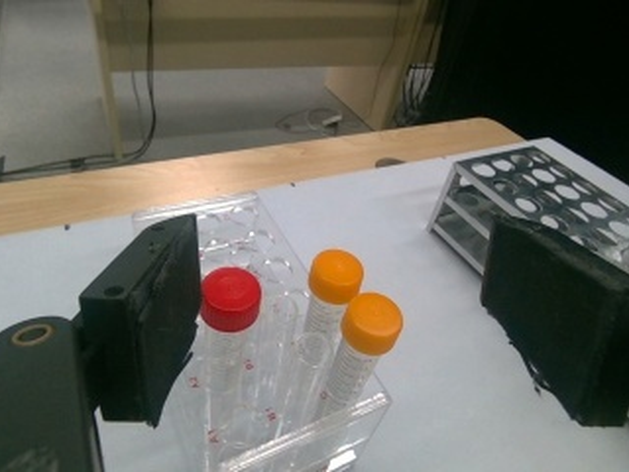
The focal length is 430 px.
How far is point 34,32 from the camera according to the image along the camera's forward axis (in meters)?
2.377

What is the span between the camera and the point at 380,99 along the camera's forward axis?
1.840 m

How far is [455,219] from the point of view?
368 millimetres

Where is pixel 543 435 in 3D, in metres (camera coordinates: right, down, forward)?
(0.139, 0.121, 0.262)

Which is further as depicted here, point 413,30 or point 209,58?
point 413,30

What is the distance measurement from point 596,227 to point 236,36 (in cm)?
137.5

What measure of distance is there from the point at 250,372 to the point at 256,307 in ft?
0.179

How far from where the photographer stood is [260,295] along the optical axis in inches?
5.68

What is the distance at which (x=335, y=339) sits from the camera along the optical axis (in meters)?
0.186

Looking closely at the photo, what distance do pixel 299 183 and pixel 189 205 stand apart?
17.4 centimetres

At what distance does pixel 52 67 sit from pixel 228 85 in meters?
0.879

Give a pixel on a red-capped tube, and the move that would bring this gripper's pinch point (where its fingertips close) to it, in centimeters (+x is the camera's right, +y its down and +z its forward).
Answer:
[230, 315], offset (-3.3, 2.4, 2.7)

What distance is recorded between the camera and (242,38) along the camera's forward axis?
143.7cm

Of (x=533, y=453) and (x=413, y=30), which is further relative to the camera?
(x=413, y=30)

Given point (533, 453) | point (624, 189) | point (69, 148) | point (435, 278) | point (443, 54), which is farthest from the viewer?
point (69, 148)

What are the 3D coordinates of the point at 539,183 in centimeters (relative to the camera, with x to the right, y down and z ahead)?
(17.8, -4.1, 34.3)

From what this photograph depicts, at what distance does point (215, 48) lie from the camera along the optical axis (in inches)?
55.79

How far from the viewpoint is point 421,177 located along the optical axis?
0.462m
